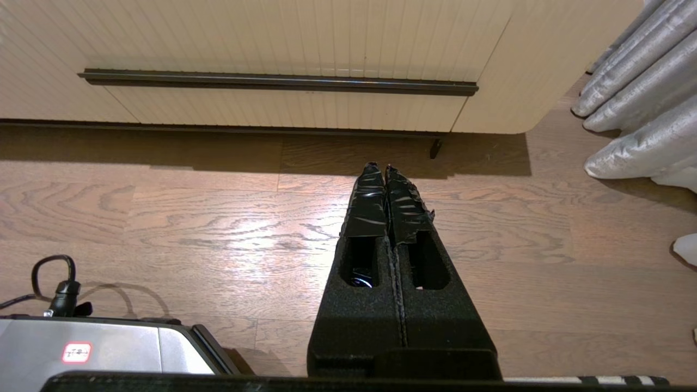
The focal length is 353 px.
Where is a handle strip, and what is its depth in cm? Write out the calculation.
Location: (278, 82)
Edge pixels: (79, 76), (478, 88)
Apparent size = sqrt((478 - 79)^2 + (88 - 76)^2) = 399 px
Actual size ≈ 60.0 cm
Depth = focal length * actual size / apparent size = 353 * 60.0 / 399 = 53.1 cm
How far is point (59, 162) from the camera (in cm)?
78.3
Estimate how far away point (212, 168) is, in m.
0.775
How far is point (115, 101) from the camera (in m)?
0.613
